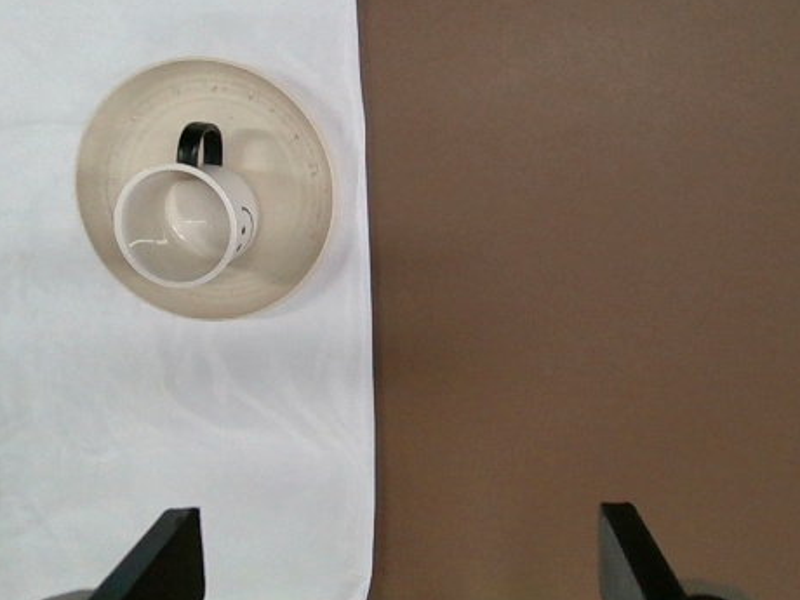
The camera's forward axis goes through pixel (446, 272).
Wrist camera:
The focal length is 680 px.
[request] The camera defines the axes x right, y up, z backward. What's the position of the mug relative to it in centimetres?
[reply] -23.6, 4.1, -59.9
